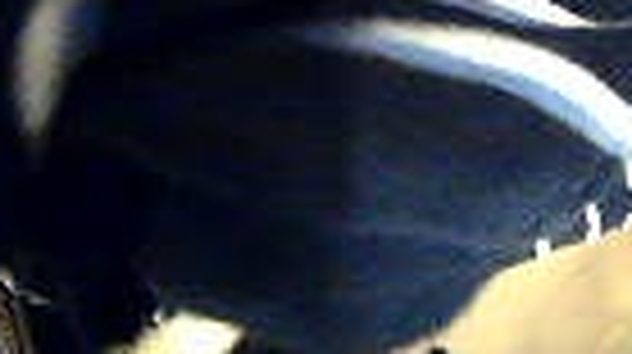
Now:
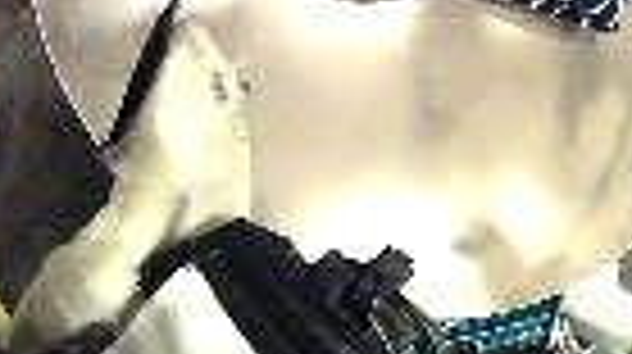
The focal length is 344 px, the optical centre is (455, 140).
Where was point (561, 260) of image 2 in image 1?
out of view
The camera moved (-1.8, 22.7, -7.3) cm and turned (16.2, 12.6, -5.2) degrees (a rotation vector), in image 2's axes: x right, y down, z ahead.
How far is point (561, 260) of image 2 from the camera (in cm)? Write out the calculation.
Same point in image 1: out of view, so can't triangulate
Depth by eye ≈ 35.2 cm
